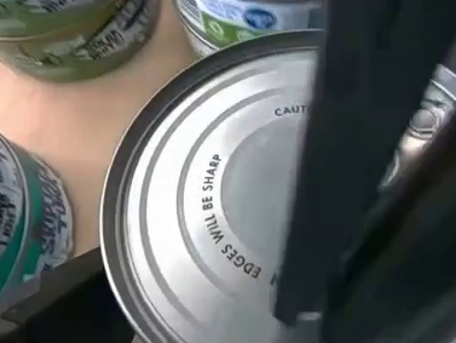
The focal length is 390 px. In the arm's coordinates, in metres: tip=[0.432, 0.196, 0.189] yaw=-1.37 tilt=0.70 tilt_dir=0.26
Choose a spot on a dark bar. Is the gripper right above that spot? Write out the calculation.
Dark bar: pixel (364, 135)
Spot straight below the gripper: (307, 243)
Offset right in the image ≈ 0.005 m
Offset up in the image ≈ 0.000 m
Image right, in the arm's axes = (cos(yaw), sin(yaw)) = (cos(-1.37), sin(-1.37)) = (0.199, -0.980)
Image up, in the arm's axes = (-sin(yaw), cos(yaw)) = (0.980, 0.199)
Move = offset right × image right + offset up × image up = 0.005 × (0.199, -0.980) + 0.000 × (0.980, 0.199) = (0.001, -0.005) m
Goal = tip + move = (0.432, 0.196) + (0.001, -0.005) = (0.433, 0.191) m
Length of the move = √(0.001² + (-0.005)²) = 0.005 m
Lined up (within 0.02 m)? 0.005 < 0.02, so yes
